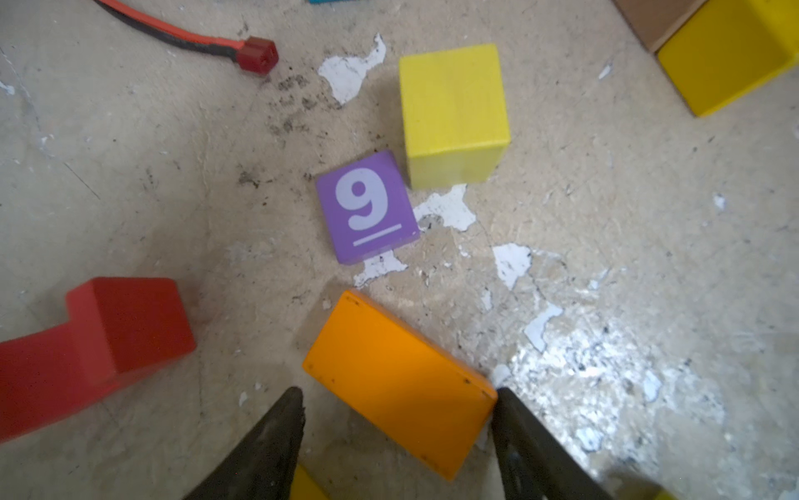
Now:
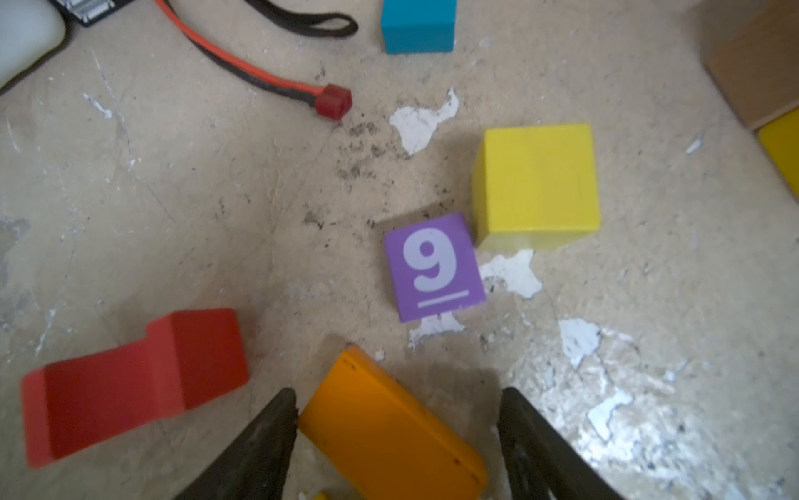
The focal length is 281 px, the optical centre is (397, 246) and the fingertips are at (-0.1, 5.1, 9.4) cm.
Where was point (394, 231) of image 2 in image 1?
[326, 175]
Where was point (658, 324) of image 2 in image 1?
[582, 239]
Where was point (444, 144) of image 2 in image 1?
[374, 90]
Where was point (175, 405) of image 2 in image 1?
[113, 383]
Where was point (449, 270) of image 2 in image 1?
[381, 207]
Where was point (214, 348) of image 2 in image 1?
[151, 317]
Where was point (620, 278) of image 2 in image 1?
[546, 201]
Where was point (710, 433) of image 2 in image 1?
[629, 331]
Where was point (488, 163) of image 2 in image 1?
[403, 89]
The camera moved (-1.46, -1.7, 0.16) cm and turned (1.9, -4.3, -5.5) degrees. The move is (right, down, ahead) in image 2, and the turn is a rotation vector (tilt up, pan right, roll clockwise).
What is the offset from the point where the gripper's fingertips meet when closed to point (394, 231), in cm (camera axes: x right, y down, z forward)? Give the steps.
Same point in image 1: (326, 175)
Lens distortion: small
Corrected for the turn = (326, 175) rotated by (-1.9, 4.3, 5.5) degrees = (355, 180)
Disparity in y = 180 - 231 = -51 px
Pixels from centre = 180 - 246 = -66 px
Depth = (focal length * move down - pixels from centre * move ahead) / disparity = (281 * (-1.7) - (-66) * 0.16) / (-51) = (-477.7 - (-10.56)) / (-51) = -467.14 / (-51) = 9.2 cm
Right of the camera = (x - centre x) * depth / focal length = (394 - 397) * 9.2 / 281 = -0.1 cm
Down from the camera = (y - centre y) * depth / focal length = (231 - 246) * 9.2 / 281 = -0.5 cm
Offset = (right, down, depth) - fingertips = (-0.1, -0.5, 9.2) - (-0.1, 5.1, 9.4) = (0.0, -5.6, -0.2) cm
Between the fingers? no
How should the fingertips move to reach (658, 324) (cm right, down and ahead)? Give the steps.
Same point in image 1: (582, 239)
Lens distortion: small, but non-square pixels can throw off triangulation
Depth: about 9.5 cm
Right of the camera: about 8.9 cm
Down from the camera: about 2.5 cm
Offset = (right, down, depth) - fingertips = (8.9, 2.5, 9.5) - (-0.1, 5.1, 9.4) = (9.0, -2.6, 0.1) cm
Between the fingers? no
